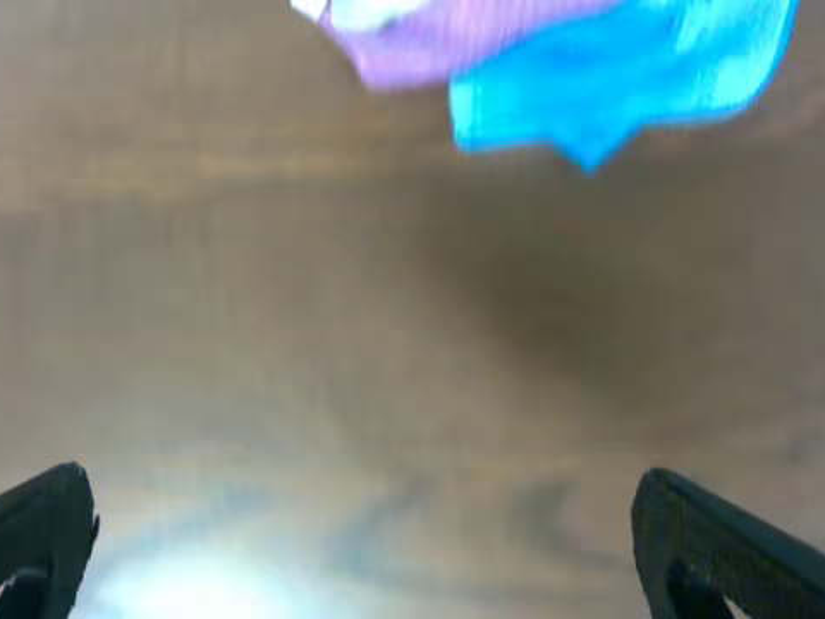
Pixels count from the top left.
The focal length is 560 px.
Q: Find how much the cloth at (667, 61) is above or below the end effector axis, per the wrist camera. Give it in cm.
A: Up by 6.8cm
Q: How far past the fingertips, in the pointing direction, is the cloth at (667, 61)? Give it in cm.
A: 26.4cm
Q: Right or left: which way to slide the gripper toward the cloth at (667, 61)?
A: Right
